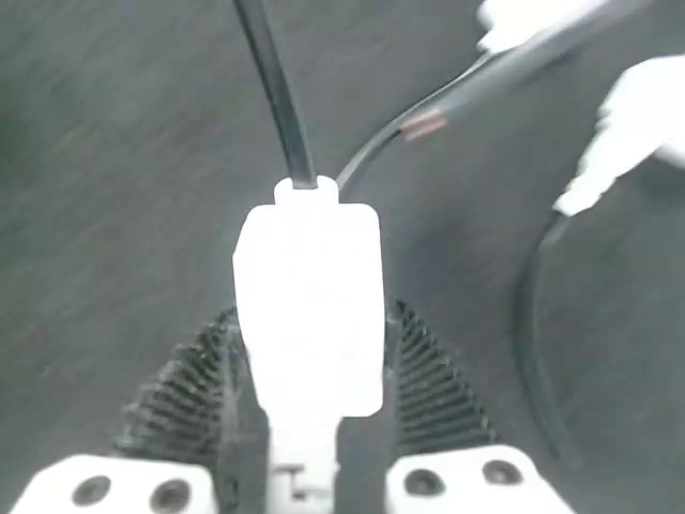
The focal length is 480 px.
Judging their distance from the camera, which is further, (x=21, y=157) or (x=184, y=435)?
(x=21, y=157)

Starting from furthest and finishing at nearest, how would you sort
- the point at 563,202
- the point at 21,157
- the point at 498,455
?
the point at 563,202 → the point at 21,157 → the point at 498,455

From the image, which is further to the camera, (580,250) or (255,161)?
(580,250)

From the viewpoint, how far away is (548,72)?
0.624ft

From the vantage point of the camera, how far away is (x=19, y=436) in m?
0.191

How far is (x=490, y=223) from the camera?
7.86 inches

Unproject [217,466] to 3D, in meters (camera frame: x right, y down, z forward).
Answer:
(-0.019, 0.036, 0.080)

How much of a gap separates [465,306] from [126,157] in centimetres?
14.5

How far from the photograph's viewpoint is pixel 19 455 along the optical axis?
19.3cm

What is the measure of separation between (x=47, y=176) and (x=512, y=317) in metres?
0.190

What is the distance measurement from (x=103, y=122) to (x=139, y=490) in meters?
0.138

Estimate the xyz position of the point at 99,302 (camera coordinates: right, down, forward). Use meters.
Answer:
(-0.090, 0.020, 0.185)

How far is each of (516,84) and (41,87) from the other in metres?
0.172

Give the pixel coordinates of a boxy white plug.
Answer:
(308, 278)

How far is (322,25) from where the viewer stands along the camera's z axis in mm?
175

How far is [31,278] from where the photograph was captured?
0.587 ft

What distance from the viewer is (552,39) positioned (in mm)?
182

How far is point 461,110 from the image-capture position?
0.615 ft
